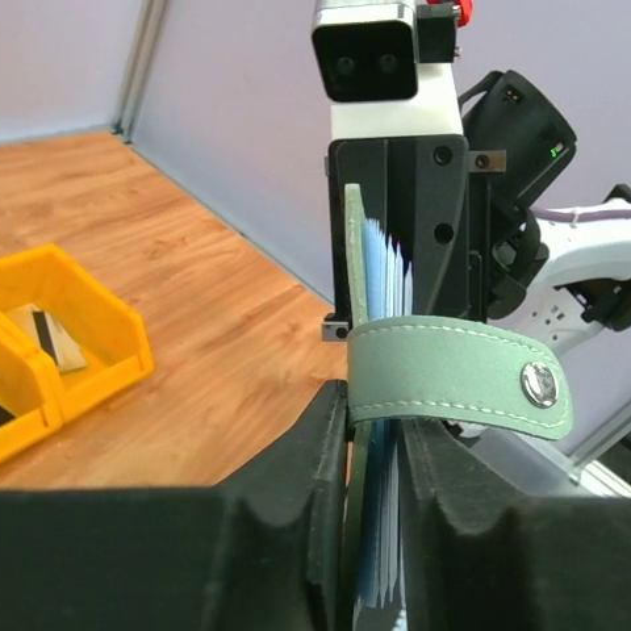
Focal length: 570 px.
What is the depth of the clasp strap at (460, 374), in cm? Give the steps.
Actual size: about 2.1 cm
Opposite edges: (456, 421), (466, 321)
Apparent size = sqrt((466 - 456)^2 + (421 - 321)^2) = 100 px
Depth = focal length * actual size / apparent size = 570 * 2.1 / 100 = 12.0 cm
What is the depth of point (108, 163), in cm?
92.6
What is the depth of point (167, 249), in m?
0.851
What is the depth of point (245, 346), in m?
0.786
